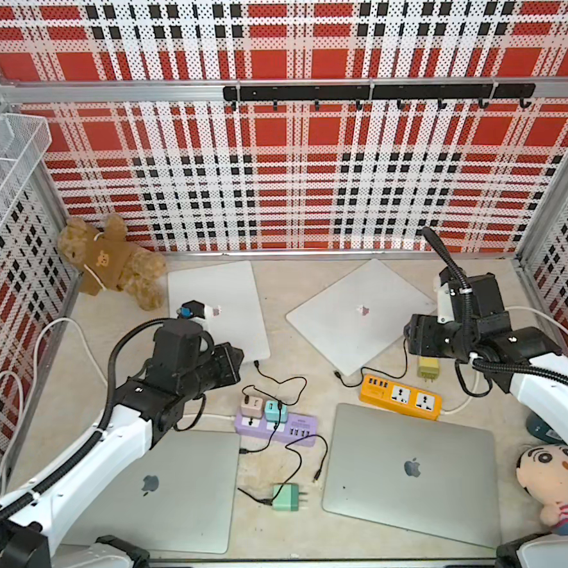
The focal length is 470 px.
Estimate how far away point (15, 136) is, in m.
0.923
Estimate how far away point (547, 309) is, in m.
1.181
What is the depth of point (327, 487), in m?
0.854
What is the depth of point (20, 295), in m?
1.012
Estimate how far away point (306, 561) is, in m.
0.794
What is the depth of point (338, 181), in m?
1.123
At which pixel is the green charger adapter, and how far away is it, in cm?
(289, 496), 82.8 cm
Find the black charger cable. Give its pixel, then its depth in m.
(293, 443), 0.879 m
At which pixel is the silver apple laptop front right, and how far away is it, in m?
(416, 473), 0.862 m
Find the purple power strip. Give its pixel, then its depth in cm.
(296, 428), 90.2 cm
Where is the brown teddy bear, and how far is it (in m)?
(105, 258), 1.117 m
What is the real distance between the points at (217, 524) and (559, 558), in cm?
55.1
